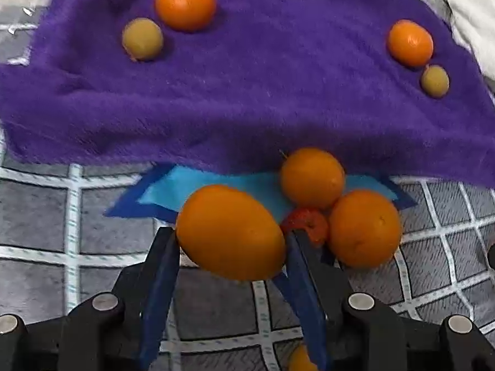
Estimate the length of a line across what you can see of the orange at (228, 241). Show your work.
Real size ≈ 2.9 cm
Edges: (216, 274), (248, 194)
Apparent size = sqrt((248 - 216)^2 + (274 - 194)^2) = 86 px
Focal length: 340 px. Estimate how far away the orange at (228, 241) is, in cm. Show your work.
Depth = focal length * real size / apparent size = 340 * 2.9 / 86 = 11.5 cm
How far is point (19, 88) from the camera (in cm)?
12.1
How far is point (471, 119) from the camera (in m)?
0.24
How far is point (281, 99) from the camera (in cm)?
20.8
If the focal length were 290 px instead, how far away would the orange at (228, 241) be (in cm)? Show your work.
Depth = focal length * real size / apparent size = 290 * 2.9 / 86 = 9.8 cm
